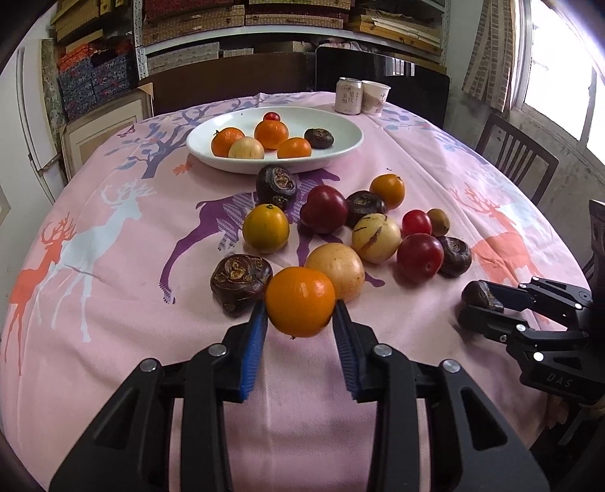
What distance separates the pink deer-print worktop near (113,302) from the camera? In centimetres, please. 14.3 cm
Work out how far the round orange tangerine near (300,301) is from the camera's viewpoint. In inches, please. 4.2 in
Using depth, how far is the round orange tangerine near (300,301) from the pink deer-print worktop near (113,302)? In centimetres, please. 16.0 cm
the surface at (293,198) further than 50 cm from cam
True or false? false
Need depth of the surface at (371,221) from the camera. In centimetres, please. 17.3 cm
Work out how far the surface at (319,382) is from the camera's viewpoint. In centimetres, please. 12.1 cm
